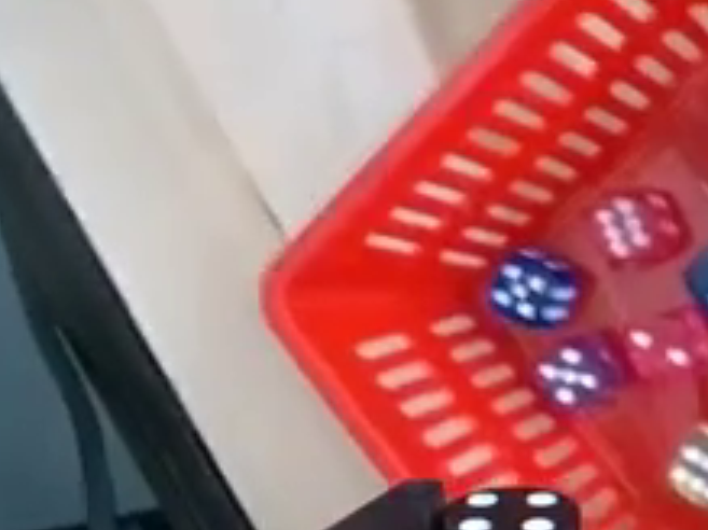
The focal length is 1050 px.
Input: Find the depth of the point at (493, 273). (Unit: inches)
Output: approximately 8.9 inches
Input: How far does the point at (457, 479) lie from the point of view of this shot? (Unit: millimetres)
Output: approximately 192 millimetres
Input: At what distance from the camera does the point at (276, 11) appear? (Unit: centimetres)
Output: approximately 26.8 centimetres
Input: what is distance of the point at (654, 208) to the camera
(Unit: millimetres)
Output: approximately 208 millimetres
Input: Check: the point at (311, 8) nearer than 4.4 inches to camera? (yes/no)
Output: no
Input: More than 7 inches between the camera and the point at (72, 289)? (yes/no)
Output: yes
